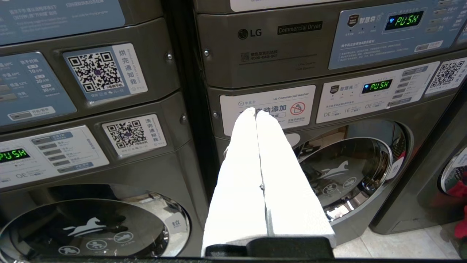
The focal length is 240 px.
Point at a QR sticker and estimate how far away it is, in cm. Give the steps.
Position in the image: (135, 134)
Edges: (110, 140), (161, 129)
Size in the image = √((161 - 110)² + (140 - 129)²) = 52 px
True size ≈ 9.7 cm
Depth = focal length · true size / size in the image = 240 · 9.7 / 52 = 44.8 cm
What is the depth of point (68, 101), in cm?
38.3
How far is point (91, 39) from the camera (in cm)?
33.7
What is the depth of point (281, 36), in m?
0.393
